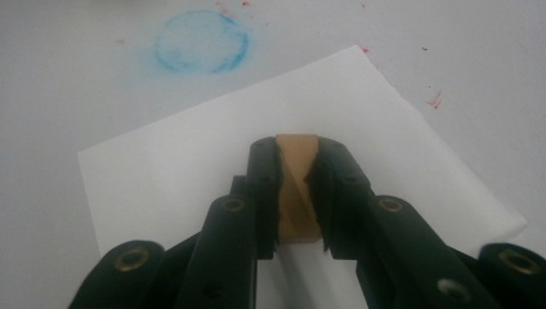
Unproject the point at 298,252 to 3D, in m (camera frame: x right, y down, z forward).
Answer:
(0.009, 0.035, 0.099)

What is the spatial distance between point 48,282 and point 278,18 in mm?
157

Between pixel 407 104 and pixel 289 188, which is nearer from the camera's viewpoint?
pixel 289 188

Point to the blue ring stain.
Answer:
(201, 41)

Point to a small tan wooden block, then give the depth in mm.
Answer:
(296, 193), 91 mm

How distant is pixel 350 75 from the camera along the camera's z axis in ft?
0.46

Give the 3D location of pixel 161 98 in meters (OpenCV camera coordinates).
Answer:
(-0.052, -0.026, 0.132)

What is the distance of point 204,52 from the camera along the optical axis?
0.14m

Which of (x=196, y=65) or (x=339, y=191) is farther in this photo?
(x=196, y=65)

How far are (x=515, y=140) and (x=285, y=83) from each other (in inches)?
4.26

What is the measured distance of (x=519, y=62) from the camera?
144 mm

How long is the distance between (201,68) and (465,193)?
13.1 cm

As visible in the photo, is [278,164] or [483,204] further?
[483,204]

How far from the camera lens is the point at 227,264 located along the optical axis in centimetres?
5.4

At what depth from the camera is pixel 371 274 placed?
0.07 metres

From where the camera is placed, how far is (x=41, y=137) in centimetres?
12.3

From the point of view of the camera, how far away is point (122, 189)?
11.4 cm

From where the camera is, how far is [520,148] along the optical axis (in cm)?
12.4

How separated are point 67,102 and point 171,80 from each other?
4.9 centimetres
